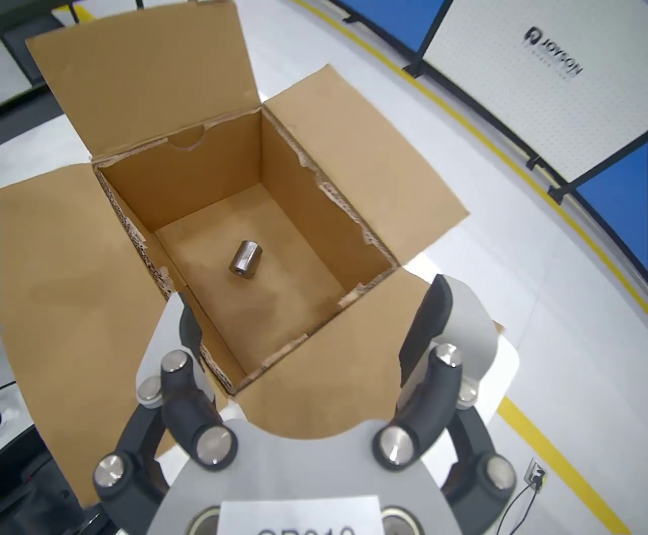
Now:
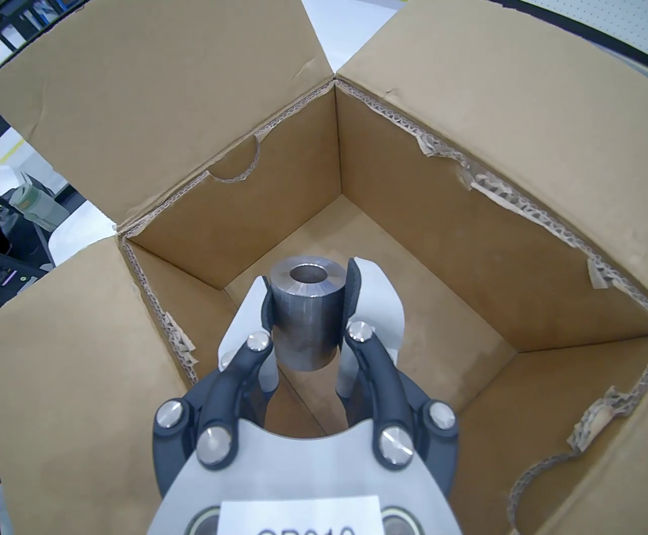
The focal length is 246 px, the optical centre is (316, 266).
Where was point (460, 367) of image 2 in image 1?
[312, 300]
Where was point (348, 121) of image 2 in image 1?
[267, 134]
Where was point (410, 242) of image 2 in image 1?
[297, 222]
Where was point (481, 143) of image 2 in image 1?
[328, 166]
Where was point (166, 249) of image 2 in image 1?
[120, 184]
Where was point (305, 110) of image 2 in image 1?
[240, 119]
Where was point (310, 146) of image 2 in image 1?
[240, 142]
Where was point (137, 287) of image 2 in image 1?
[108, 197]
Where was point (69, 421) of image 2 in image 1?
[54, 261]
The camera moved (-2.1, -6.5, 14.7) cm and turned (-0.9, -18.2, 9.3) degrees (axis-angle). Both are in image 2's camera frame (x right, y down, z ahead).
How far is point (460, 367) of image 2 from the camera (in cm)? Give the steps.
In image 1: (312, 300)
Lens distortion: small
With the camera's turn undone = (312, 300) rotated by (0.9, 18.2, -9.3) degrees = (398, 291)
Disparity in y = 291 - 367 = -76 px
Pixels from centre = 291 - 266 = 25 px
Depth = (focal length · move down - pixels from centre · move ahead) / disparity = (246 · (-6.5) - 25 · 14.7) / (-76) = (-1599 - 367.5) / (-76) = -1966.5 / (-76) = 25.9 cm
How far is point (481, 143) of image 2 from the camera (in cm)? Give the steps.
In image 1: (328, 166)
Lens distortion: too large to triangulate
Depth ≈ 16.4 cm
